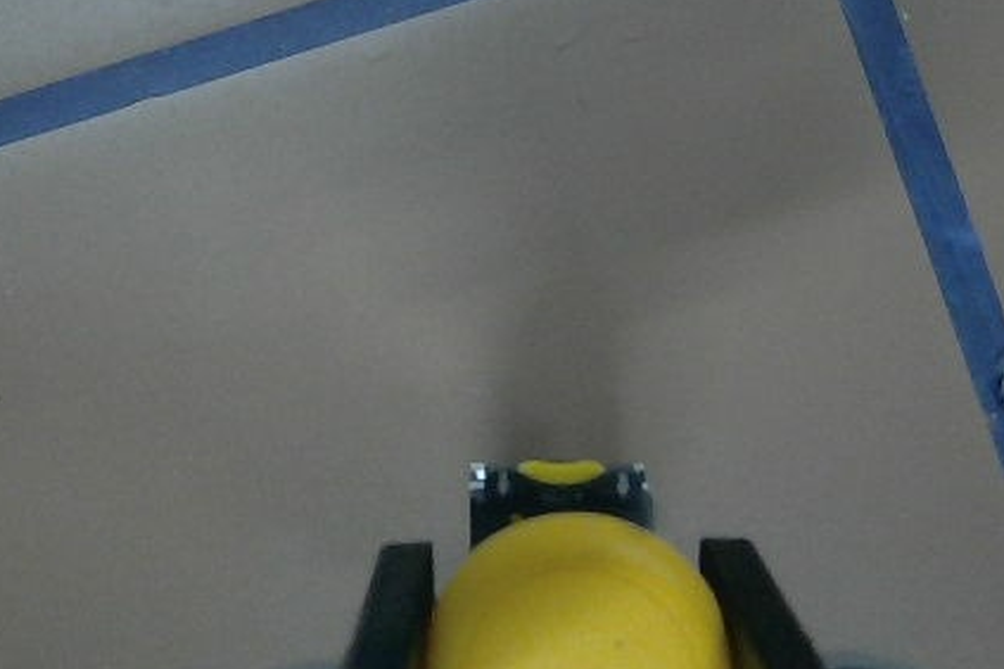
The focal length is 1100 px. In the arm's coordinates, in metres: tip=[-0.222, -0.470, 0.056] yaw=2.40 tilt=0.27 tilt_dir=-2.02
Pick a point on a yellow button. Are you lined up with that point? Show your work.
Yellow button: pixel (580, 653)
Going straight down, the gripper lands at: (563, 610)
Error right in the picture ≈ 0.003 m
Error up in the picture ≈ -0.002 m
Picture right, in the arm's axes = (cos(yaw), sin(yaw)) = (cos(2.40), sin(2.40)) = (-0.737, 0.675)
Picture up, in the arm's axes = (-sin(yaw), cos(yaw)) = (-0.675, -0.737)
Move = error right × picture right + error up × picture up = 0.003 × (-0.737, 0.675) + (-0.002) × (-0.675, -0.737) = (-0.001, 0.003) m
Goal = tip + move = (-0.222, -0.470) + (-0.001, 0.003) = (-0.223, -0.467) m
Distance to move = √((-0.001)² + 0.003²) = 0.003 m
Lined up (within 0.02 m)? 0.003 < 0.02, so yes
